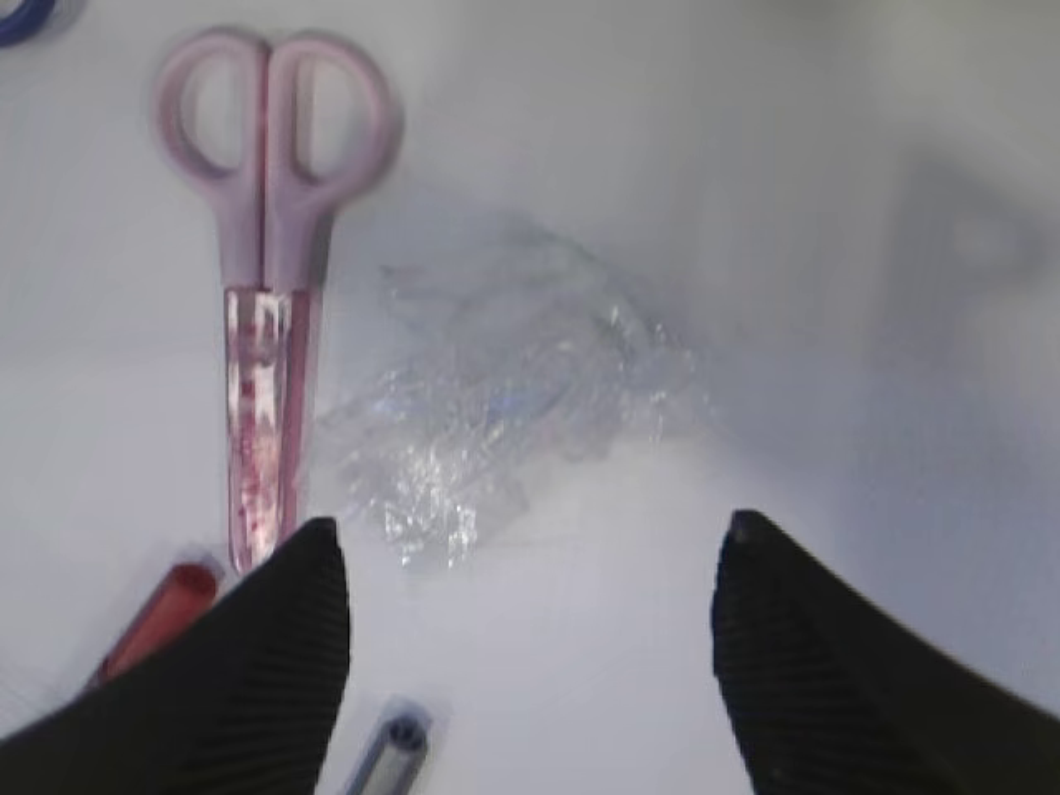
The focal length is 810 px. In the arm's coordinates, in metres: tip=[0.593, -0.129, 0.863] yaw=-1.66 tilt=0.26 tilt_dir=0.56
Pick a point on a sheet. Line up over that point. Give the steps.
Sheet: pixel (515, 416)
Going straight down, the gripper lands at: (565, 413)
Offset right in the picture ≈ -0.011 m
Offset up in the picture ≈ -0.002 m
Picture right, in the arm's axes = (cos(yaw), sin(yaw)) = (cos(-1.66), sin(-1.66)) = (-0.089, -0.996)
Picture up, in the arm's axes = (-sin(yaw), cos(yaw)) = (0.996, -0.089)
Move = offset right × picture right + offset up × picture up = -0.011 × (-0.089, -0.996) + (-0.002) × (0.996, -0.089) = (-0.001, 0.011) m
Goal = tip + move = (0.593, -0.129) + (-0.001, 0.011) = (0.592, -0.118) m
Distance to move = √((-0.001)² + 0.011²) = 0.011 m
Lined up before the move (within 0.02 m)? 0.011 < 0.02, so yes
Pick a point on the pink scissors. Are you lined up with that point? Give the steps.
Pink scissors: pixel (267, 332)
Going straight down, the gripper lands at: (565, 413)
Offset right in the picture ≈ -0.068 m
Offset up in the picture ≈ 0.017 m
Picture right, in the arm's axes = (cos(yaw), sin(yaw)) = (cos(-1.66), sin(-1.66)) = (-0.089, -0.996)
Picture up, in the arm's axes = (-sin(yaw), cos(yaw)) = (0.996, -0.089)
Move = offset right × picture right + offset up × picture up = -0.068 × (-0.089, -0.996) + 0.017 × (0.996, -0.089) = (0.023, 0.066) m
Goal = tip + move = (0.593, -0.129) + (0.023, 0.066) = (0.616, -0.063) m
Distance to move = √(0.023² + 0.066²) = 0.070 m
Lined up (within 0.02 m)? 0.070 ≥ 0.02, so no
